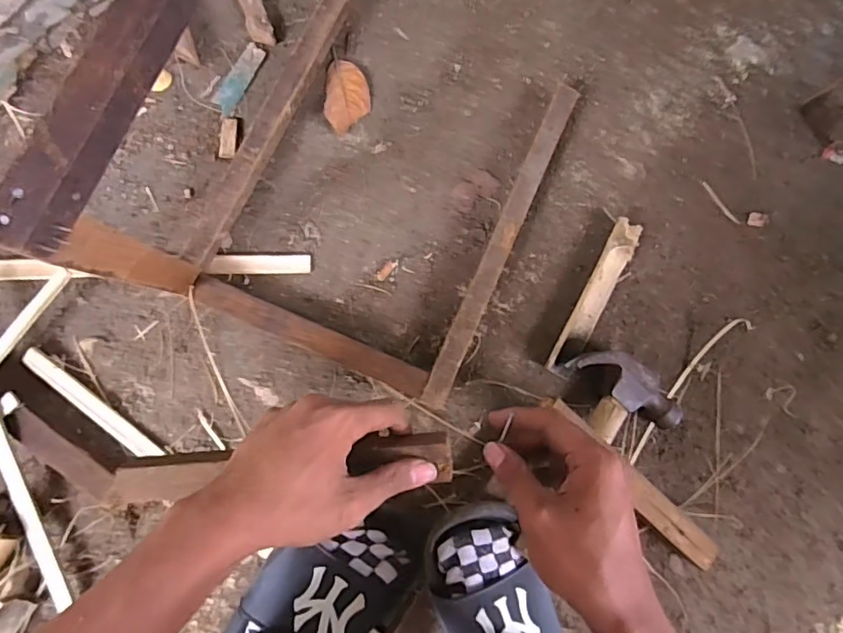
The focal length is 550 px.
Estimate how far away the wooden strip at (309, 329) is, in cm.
54.8
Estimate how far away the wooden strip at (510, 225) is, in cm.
56.5
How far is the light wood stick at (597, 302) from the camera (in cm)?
57.2
